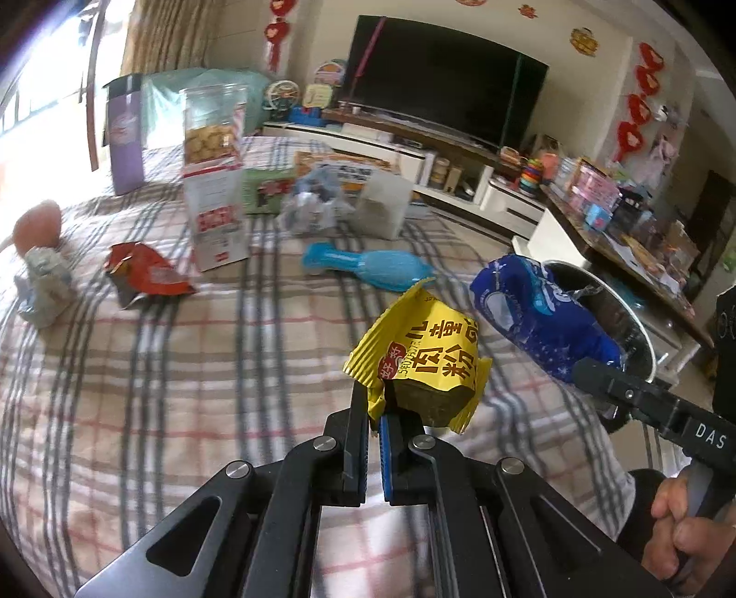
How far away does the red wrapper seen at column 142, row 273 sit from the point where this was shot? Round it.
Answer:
approximately 15 centimeters
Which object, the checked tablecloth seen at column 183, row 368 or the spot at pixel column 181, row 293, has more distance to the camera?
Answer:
the spot at pixel column 181, row 293
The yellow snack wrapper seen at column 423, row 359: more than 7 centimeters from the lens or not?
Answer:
yes
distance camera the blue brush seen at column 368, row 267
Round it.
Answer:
approximately 22 centimeters
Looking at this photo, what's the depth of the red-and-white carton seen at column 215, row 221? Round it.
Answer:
approximately 18 centimeters
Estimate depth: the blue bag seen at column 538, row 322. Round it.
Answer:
approximately 14 centimeters
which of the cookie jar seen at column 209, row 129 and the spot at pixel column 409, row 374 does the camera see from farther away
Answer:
the cookie jar seen at column 209, row 129
